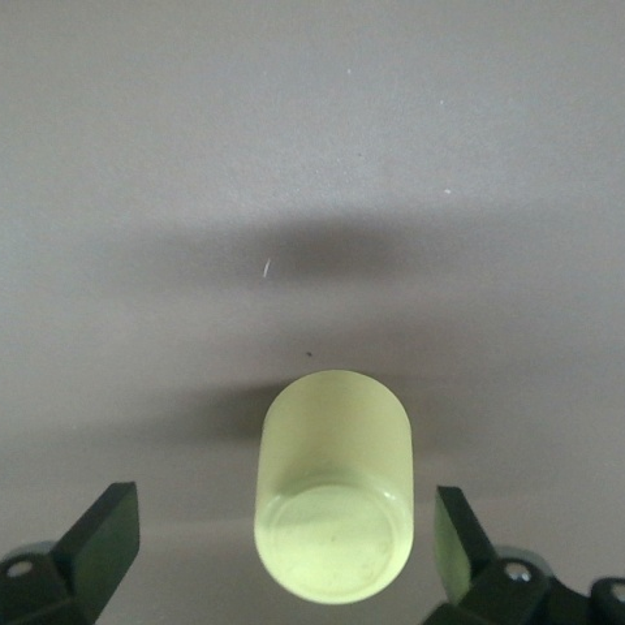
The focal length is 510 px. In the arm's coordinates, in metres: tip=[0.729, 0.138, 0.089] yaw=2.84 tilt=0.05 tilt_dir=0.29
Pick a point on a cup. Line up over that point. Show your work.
Cup: at (333, 488)
Spot straight below the gripper: (294, 485)
Error right in the image: about 0.014 m
Error up in the image: about -0.001 m
Image right, in the arm's axes = (cos(yaw), sin(yaw)) = (cos(2.84), sin(2.84)) = (-0.955, 0.297)
Image up, in the arm's axes = (-sin(yaw), cos(yaw)) = (-0.297, -0.955)
Move = error right * image right + error up * image up = 0.014 * (-0.955, 0.297) + (-0.001) * (-0.297, -0.955) = (-0.013, 0.005) m
Goal = tip + move = (0.729, 0.138) + (-0.013, 0.005) = (0.716, 0.143) m
Distance to move = sqrt((-0.013)^2 + 0.005^2) = 0.014 m
Lined up already (within 0.02 m)? 0.014 < 0.02, so yes
